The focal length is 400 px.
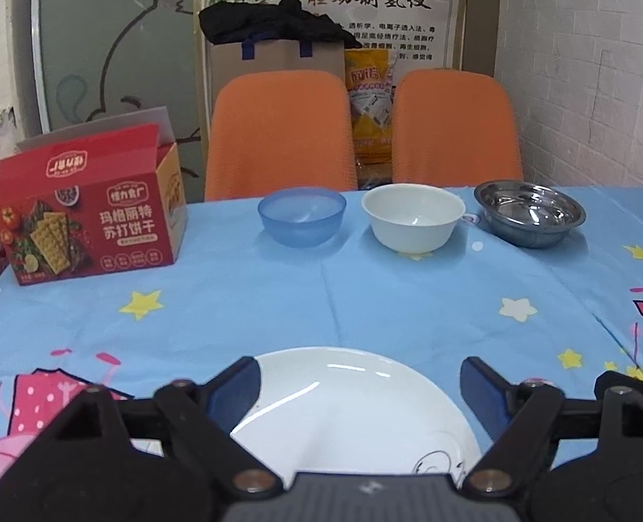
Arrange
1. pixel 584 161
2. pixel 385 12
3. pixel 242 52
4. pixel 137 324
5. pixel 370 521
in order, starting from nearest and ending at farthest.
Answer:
pixel 370 521 → pixel 137 324 → pixel 584 161 → pixel 242 52 → pixel 385 12

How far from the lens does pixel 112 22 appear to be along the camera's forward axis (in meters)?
1.141

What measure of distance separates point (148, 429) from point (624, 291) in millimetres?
442

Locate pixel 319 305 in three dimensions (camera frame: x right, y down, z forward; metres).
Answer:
(-0.002, 0.039, 0.354)

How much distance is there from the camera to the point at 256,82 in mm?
897

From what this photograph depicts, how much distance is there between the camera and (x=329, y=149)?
0.909 meters

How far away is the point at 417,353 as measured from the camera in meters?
0.297

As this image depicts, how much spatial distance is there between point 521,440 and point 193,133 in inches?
59.94

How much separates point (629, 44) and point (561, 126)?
34.9cm

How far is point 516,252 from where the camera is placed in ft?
1.321

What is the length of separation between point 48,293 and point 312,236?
314mm

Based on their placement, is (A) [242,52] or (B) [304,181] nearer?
(B) [304,181]

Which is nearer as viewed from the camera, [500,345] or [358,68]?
[500,345]

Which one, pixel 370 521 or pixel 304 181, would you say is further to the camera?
pixel 304 181

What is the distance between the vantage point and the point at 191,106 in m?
1.348

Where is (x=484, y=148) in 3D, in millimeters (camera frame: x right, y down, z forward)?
(421, -299, 966)

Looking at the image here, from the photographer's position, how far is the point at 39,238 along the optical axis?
0.374 m

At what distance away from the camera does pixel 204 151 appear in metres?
1.440

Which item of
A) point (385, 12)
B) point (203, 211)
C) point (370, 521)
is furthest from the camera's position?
point (385, 12)

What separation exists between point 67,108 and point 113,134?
1297 mm

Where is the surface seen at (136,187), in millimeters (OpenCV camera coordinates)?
(-189, -73, 373)

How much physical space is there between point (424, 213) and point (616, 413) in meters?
0.413

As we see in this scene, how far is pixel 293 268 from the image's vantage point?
0.408 m
